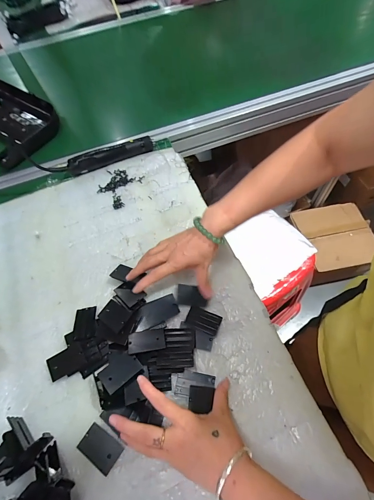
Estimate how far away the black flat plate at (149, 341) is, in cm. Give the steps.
Opposite edges: (127, 344), (164, 338)
Actual span across the view ≈ 5.8 cm
Span in pixels = √((164 − 127)² + (344 − 338)²) = 37 px
Focal length ≈ 270 px
Distance from the camera = focal length × actual span ÷ span in pixels = 270 × 5.8 ÷ 37 = 42.3 cm
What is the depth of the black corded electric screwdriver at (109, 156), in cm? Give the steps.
Opposite edges: (67, 169), (152, 142)
Actual span across the view ≈ 20.5 cm
Span in pixels = √((152 − 67)² + (169 − 142)²) = 89 px
Distance from the camera = focal length × actual span ÷ span in pixels = 270 × 20.5 ÷ 89 = 62.2 cm
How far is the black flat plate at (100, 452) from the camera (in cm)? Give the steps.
Opposite edges: (84, 435), (116, 461)
Actual span across the view ≈ 5.7 cm
Span in pixels = √((116 − 84)² + (461 − 435)²) = 41 px
Distance from the camera = focal length × actual span ÷ span in pixels = 270 × 5.7 ÷ 41 = 37.5 cm
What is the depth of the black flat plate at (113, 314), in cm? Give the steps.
Opposite edges: (103, 307), (126, 324)
Actual span across the view ≈ 4.6 cm
Span in pixels = √((126 − 103)² + (324 − 307)²) = 29 px
Distance from the camera = focal length × actual span ÷ span in pixels = 270 × 4.6 ÷ 29 = 42.8 cm
